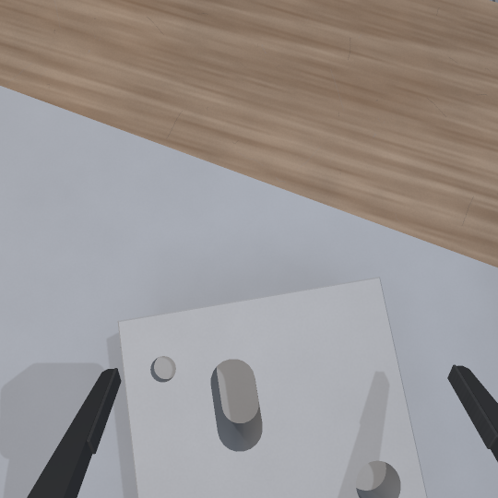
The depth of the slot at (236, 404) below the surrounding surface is 2.8 cm.
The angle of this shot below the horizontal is 82 degrees.
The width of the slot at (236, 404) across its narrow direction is 1.5 cm.
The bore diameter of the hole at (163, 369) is 0.9 cm.
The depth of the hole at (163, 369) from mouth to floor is 0.5 cm.
